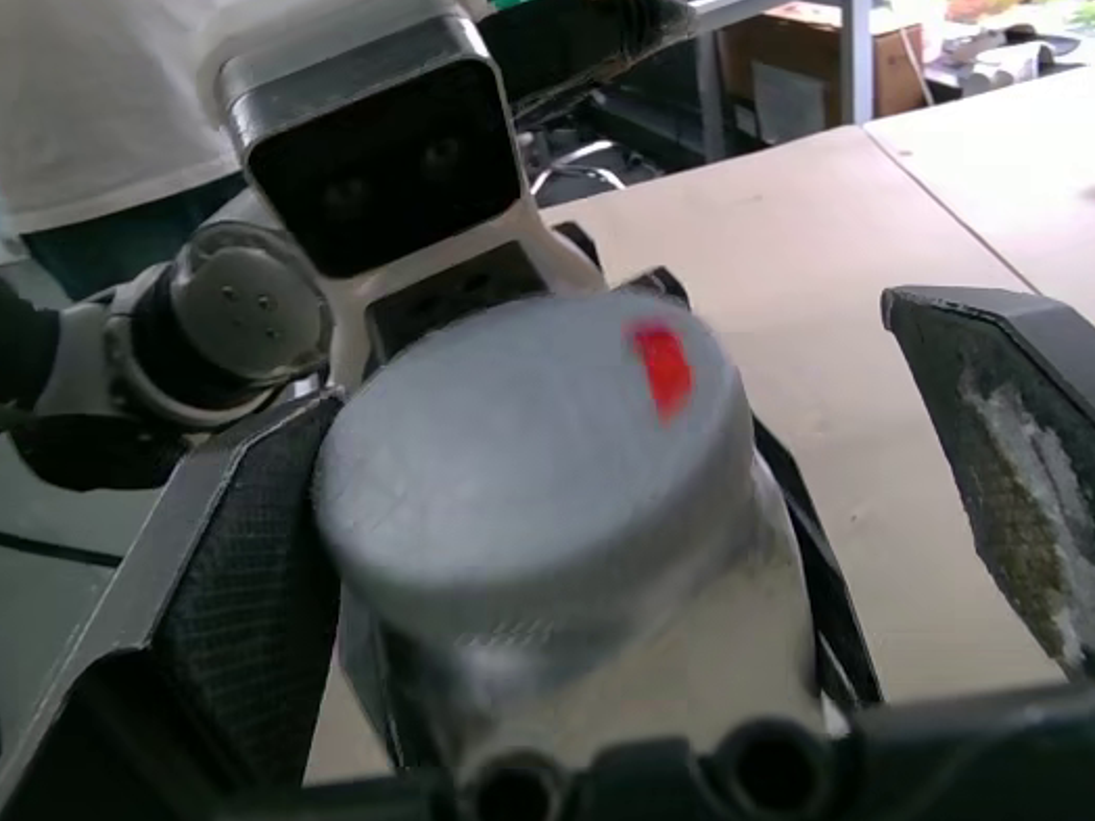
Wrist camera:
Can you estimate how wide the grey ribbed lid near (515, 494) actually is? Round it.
~5 cm
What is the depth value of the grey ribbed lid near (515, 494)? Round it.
~8 cm
